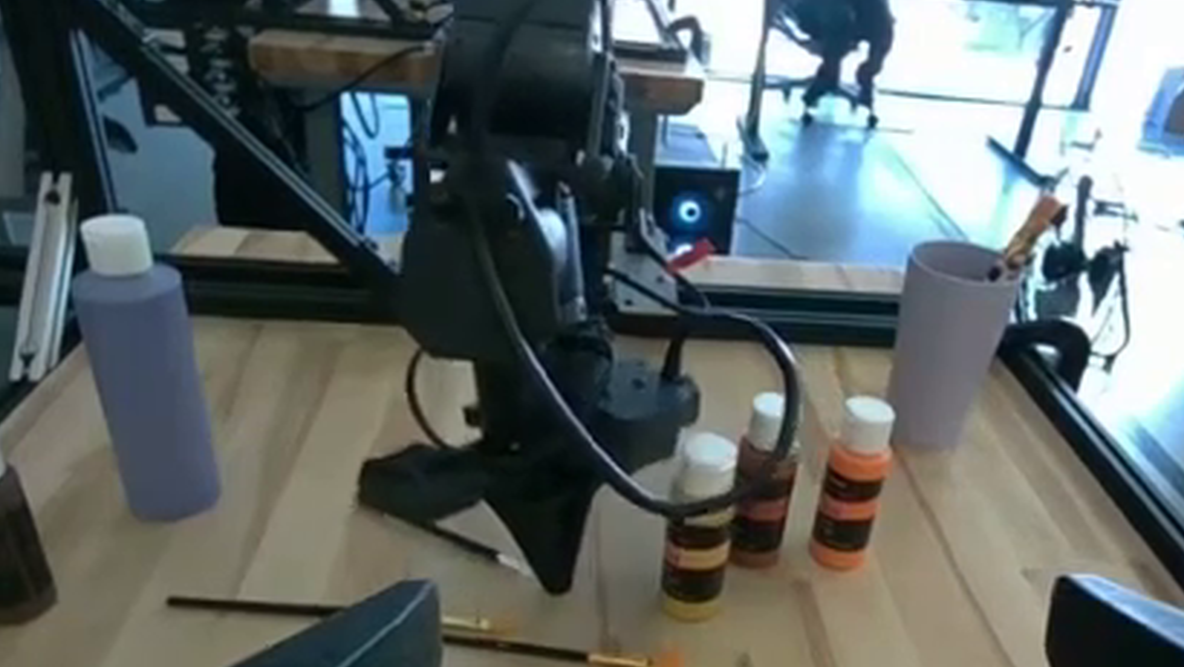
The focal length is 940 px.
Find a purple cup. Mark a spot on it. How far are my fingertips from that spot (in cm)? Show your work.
Where the fingertips would meet: at (770, 624), depth ≈ 10.9 cm
Purple cup: at (957, 304), depth ≈ 60.5 cm
Ahead = object depth − fingertip depth = 60.5 − 10.9 = 49.6 cm
Right of the fingertips ≈ 16.9 cm
Down from the fingertips ≈ -12.1 cm
Total distance = √(ahead² + right² + down²) = √(49.6² + 16.9² + (-12.1)²) = 53.8 cm
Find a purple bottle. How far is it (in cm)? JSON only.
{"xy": [128, 290], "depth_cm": 45.5}
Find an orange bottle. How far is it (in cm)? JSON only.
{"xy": [862, 454], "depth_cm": 50.5}
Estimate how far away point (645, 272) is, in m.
0.792
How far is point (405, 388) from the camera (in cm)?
66.8
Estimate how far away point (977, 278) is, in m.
0.636
